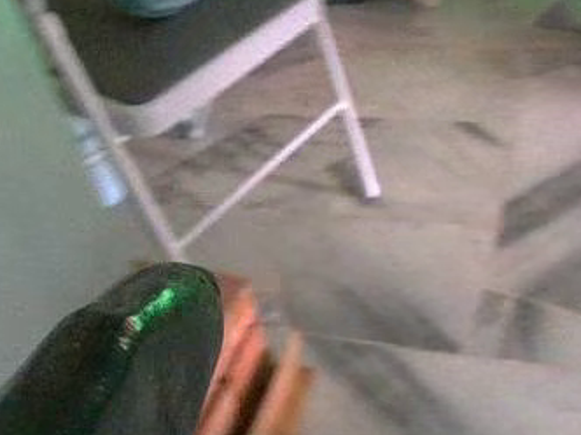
pixel (508, 325) camera range:
100.8 cm.
nearer the camera, pixel (181, 282) or pixel (286, 292):
Pixel (181, 282).
depth of pixel (60, 56):
80.5 cm.
pixel (492, 350) distance from viewpoint:
98.0 cm.
